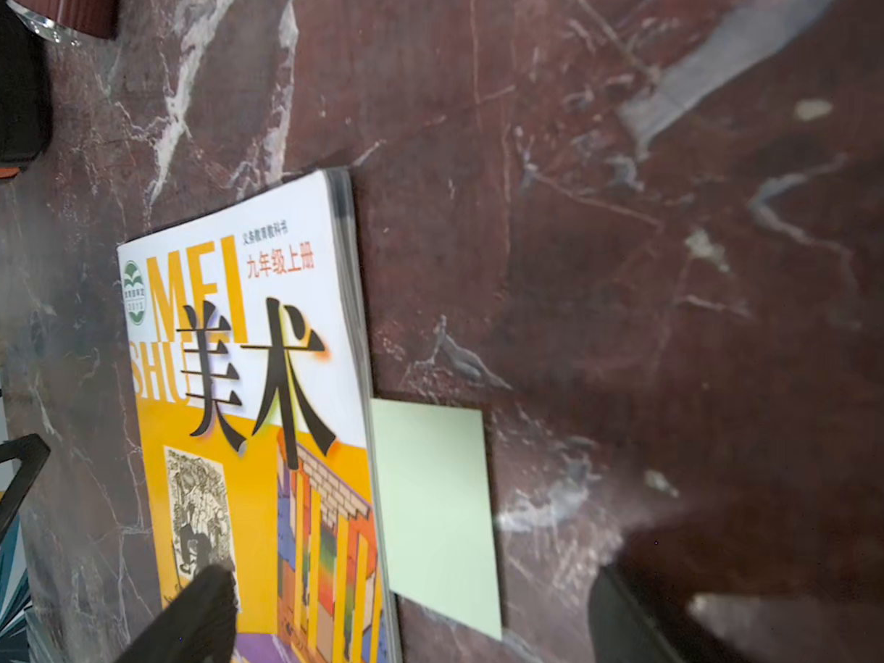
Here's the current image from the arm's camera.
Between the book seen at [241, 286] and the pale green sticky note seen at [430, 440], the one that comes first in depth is the pale green sticky note.
